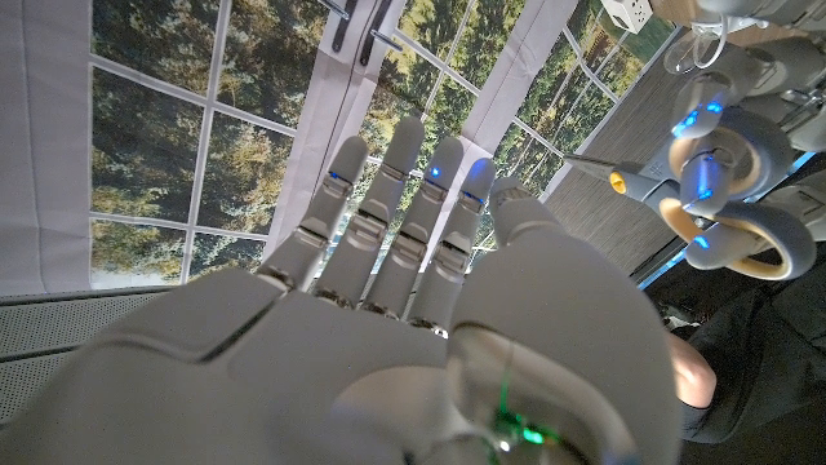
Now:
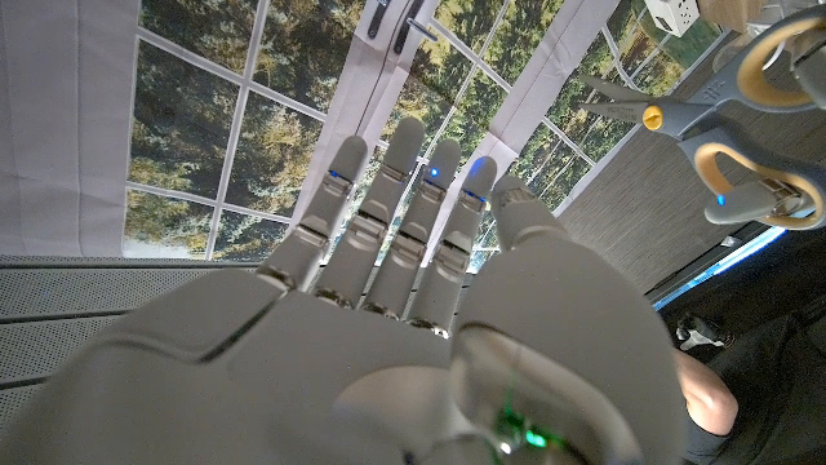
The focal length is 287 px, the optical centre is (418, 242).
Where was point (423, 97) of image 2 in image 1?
[393, 106]
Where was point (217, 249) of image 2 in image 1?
[192, 273]
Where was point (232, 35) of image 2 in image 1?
[192, 57]
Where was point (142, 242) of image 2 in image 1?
[111, 272]
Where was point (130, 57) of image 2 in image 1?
[85, 85]
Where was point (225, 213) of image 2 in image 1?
[198, 236]
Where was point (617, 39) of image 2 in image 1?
[578, 38]
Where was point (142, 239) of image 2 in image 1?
[111, 270]
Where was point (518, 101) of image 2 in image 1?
[487, 104]
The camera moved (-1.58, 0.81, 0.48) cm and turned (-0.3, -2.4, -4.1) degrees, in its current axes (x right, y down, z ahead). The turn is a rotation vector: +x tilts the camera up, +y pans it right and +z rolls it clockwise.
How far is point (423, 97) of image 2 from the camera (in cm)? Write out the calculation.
In image 1: (393, 106)
Lens distortion: small, but non-square pixels can throw off triangulation
Depth by eye ~ 52.7 cm
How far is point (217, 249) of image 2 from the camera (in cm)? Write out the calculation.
In image 1: (192, 273)
Lens distortion: small
With the camera's turn undone = (192, 273) rotated by (0.3, 2.4, 4.1) degrees = (209, 255)
Parallax in x = 209 - 217 = -8 px, too small to triangulate
Depth by eye ~ 53.9 cm
